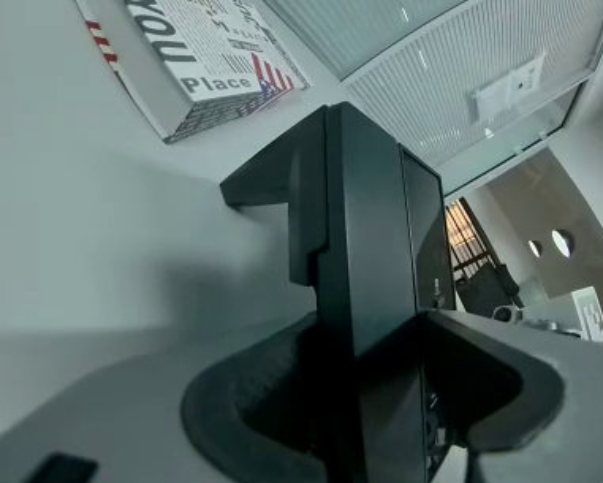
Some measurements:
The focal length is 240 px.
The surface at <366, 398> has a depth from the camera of 9.3cm.
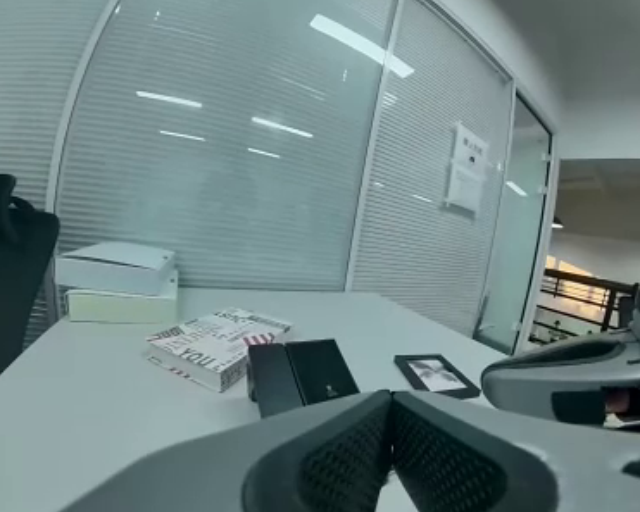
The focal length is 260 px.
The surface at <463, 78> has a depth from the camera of 122.9cm.
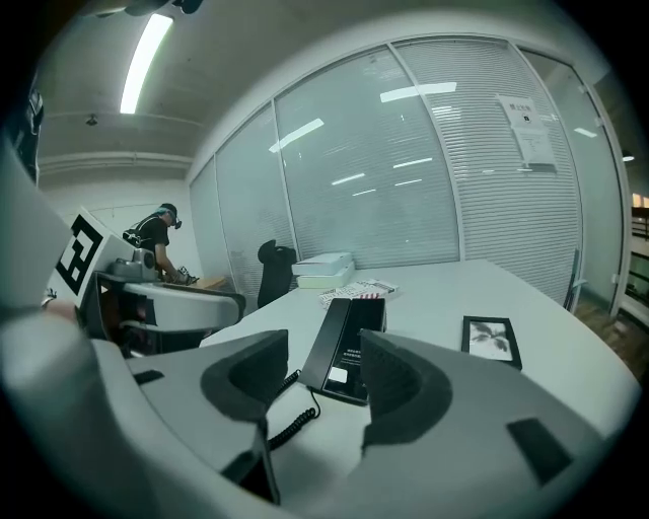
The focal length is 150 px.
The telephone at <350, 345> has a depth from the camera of 24.0cm.
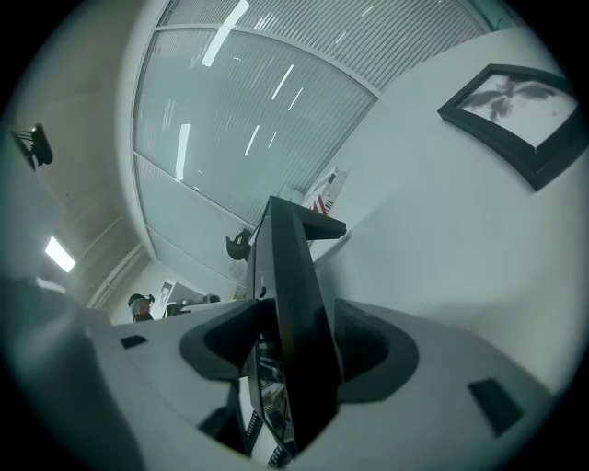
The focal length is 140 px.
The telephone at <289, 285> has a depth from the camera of 10.3cm.
